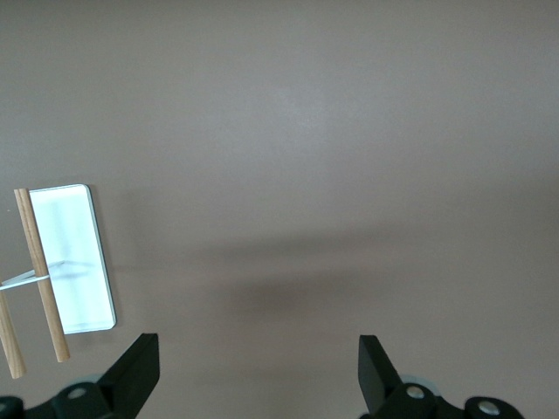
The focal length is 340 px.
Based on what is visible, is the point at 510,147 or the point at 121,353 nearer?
the point at 510,147

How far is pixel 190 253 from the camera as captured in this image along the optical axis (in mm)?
542

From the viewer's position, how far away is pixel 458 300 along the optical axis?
1.768ft

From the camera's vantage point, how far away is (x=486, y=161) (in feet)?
1.660

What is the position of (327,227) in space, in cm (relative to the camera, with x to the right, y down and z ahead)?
(7.0, 2.2, 52.9)

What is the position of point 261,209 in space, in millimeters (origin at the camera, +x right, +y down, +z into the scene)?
(-32, -7, 528)

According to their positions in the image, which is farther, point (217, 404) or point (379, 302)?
point (217, 404)

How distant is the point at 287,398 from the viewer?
57.4cm

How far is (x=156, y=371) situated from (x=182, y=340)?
454 mm

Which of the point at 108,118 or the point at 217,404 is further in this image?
the point at 217,404

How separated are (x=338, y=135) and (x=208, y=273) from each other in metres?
0.298

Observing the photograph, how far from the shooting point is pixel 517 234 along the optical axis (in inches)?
20.49

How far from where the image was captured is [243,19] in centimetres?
48.8

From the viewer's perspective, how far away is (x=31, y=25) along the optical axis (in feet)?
1.637

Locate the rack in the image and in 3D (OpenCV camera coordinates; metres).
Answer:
[84,262], at (-0.321, 0.079, 0.544)

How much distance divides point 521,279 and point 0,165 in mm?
844

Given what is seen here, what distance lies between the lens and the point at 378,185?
51.7 centimetres

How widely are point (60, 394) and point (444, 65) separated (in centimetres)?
56.0
